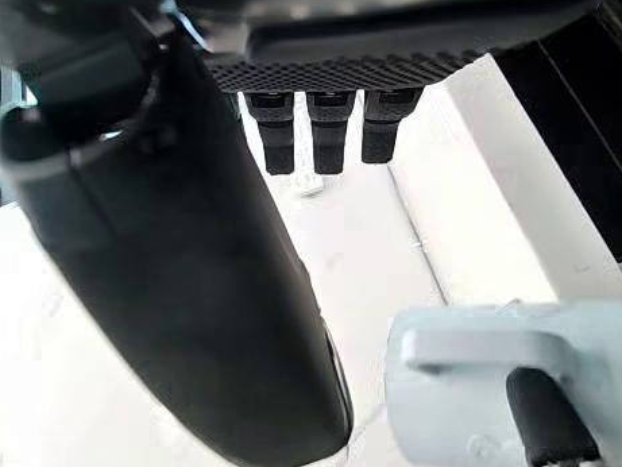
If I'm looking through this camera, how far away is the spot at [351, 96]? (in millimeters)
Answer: It's about 126 mm away.
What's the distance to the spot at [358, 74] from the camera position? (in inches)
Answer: Estimated at 3.3 in.
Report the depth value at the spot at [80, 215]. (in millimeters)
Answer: The depth is 52 mm.
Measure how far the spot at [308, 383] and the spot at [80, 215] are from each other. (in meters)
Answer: They're about 0.049 m apart.
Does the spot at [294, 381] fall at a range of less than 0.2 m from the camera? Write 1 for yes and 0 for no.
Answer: 1
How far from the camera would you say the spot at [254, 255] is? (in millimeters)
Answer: I'd say 62 mm.
